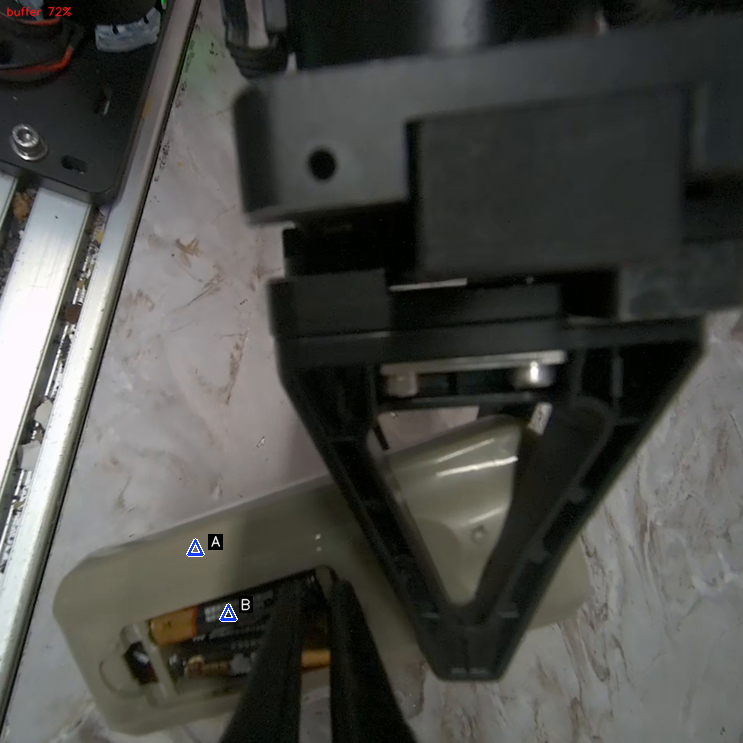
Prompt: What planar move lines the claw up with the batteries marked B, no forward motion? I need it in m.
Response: 0.020m left and 0.007m down

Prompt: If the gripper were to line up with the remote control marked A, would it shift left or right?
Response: left

